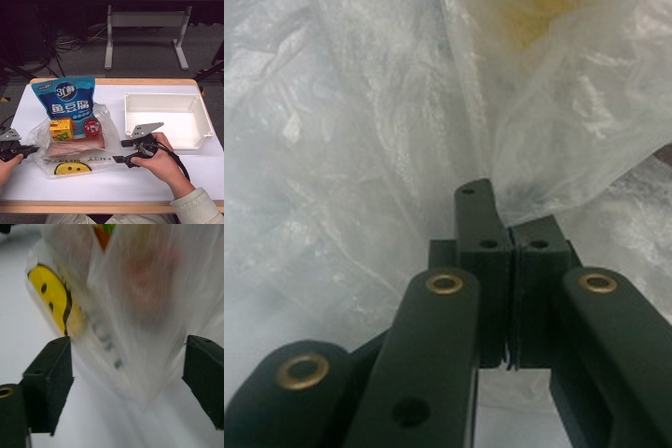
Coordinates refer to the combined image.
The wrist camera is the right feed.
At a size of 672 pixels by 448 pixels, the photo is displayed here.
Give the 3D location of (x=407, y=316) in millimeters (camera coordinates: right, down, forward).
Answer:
(-6, 15, 69)

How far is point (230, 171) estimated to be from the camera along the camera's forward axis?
0.109m

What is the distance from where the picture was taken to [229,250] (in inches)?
4.15

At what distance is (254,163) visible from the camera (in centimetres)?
11.1

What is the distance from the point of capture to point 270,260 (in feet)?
0.341

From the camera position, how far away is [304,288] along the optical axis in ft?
0.337

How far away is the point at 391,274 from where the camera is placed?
0.356 feet

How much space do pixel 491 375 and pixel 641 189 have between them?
0.061m

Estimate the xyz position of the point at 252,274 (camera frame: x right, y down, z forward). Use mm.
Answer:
(-46, 12, 103)

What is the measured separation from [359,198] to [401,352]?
6.1 cm

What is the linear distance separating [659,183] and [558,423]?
0.066 m

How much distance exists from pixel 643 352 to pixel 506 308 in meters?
0.031

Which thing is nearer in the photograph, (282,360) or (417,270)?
(282,360)

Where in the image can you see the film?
(344, 141)

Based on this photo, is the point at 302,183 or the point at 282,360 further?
the point at 302,183

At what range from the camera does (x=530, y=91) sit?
0.376ft

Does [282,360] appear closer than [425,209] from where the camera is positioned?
Yes

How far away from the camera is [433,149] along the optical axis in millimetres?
122
